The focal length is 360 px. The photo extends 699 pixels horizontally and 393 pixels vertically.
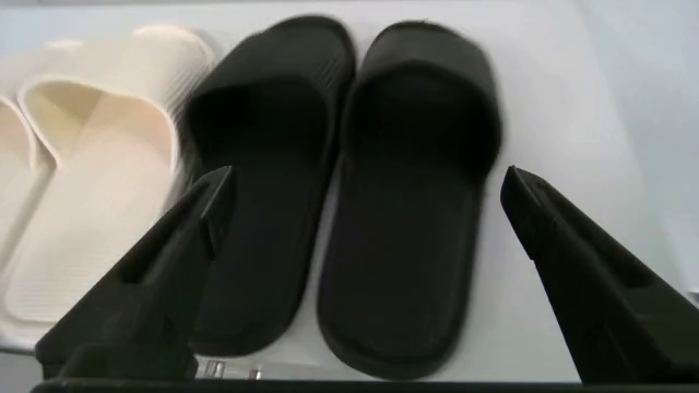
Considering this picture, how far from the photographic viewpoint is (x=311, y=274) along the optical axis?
24.2 centimetres

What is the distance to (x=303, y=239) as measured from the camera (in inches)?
9.70

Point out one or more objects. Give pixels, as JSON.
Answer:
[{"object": "black slippers", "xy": [399, 229]}]

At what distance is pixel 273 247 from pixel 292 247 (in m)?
0.01

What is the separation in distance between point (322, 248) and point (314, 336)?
0.193 ft

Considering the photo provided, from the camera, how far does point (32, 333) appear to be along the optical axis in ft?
0.72

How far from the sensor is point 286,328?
0.22 metres

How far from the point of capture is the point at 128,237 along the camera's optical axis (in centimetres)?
26.3

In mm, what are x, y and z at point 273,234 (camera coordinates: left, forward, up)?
(51, 247, -27)

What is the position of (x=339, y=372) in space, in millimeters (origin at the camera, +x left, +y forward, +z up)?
(5, 211, -106)

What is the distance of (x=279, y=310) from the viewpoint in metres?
0.23

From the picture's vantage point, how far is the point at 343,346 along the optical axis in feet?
0.70

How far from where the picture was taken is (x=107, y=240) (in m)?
0.26

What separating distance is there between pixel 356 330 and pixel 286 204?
9.8cm

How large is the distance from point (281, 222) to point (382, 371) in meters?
0.12
